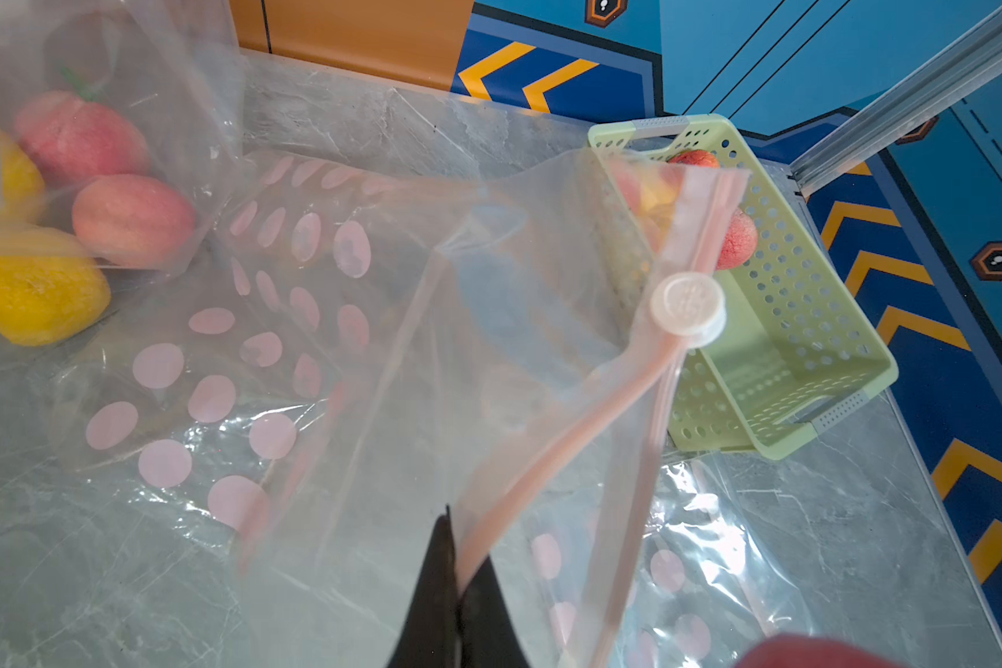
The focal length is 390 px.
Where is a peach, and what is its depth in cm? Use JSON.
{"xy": [134, 218], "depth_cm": 25.1}
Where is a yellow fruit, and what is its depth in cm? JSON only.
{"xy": [42, 298], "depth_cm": 22.4}
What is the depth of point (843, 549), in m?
0.368
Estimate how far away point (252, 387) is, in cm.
28.0
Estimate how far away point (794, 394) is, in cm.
39.2
